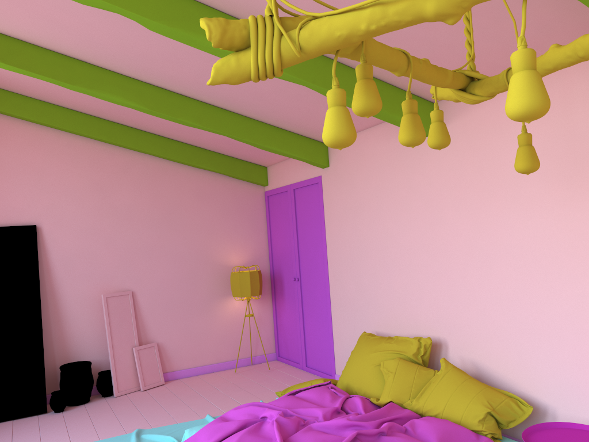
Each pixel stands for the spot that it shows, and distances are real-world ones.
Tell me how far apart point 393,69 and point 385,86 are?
2.56 m

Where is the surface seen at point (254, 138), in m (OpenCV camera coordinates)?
(-0.45, -1.00, 5.75)

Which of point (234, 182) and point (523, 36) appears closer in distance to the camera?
point (523, 36)

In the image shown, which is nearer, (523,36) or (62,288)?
(523,36)

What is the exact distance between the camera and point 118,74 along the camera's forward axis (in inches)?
200

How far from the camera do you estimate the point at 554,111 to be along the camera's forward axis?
3591 millimetres

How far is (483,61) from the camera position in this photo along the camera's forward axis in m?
3.77

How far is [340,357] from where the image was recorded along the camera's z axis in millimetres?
6182

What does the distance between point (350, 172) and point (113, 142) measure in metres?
3.19

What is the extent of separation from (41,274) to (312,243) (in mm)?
3417

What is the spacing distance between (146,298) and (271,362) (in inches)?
82.4

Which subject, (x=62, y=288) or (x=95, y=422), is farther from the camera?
(x=62, y=288)

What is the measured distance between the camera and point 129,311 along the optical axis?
22.0 ft

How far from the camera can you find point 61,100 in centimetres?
620

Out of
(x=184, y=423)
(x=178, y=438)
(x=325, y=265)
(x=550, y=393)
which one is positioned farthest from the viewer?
(x=325, y=265)

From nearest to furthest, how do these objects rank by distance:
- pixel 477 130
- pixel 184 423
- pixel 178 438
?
1. pixel 477 130
2. pixel 178 438
3. pixel 184 423

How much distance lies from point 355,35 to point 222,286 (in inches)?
248

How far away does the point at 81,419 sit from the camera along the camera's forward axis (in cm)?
558

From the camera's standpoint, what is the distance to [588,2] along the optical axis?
101 inches

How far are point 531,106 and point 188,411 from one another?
17.2 ft

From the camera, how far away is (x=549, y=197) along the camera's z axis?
3.66 meters

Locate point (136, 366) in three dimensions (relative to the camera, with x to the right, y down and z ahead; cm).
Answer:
(-206, 181, 663)

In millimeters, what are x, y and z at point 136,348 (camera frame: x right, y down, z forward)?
(-2060, 1580, 6631)
